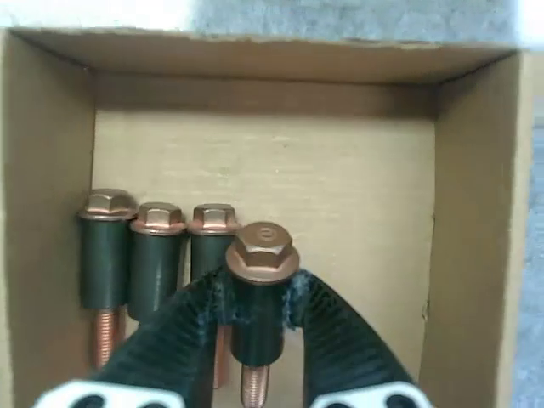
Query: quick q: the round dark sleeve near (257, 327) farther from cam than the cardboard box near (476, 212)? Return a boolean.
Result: False
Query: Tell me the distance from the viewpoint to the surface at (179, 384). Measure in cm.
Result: Approximately 8cm.
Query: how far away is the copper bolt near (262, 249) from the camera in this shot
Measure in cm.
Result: Approximately 11cm.
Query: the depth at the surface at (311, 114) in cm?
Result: Approximately 17cm.
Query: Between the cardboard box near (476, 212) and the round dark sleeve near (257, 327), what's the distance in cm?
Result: Approximately 9cm.
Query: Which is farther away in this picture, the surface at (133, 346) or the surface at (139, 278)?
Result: The surface at (139, 278).
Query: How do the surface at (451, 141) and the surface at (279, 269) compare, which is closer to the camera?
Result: The surface at (279, 269).
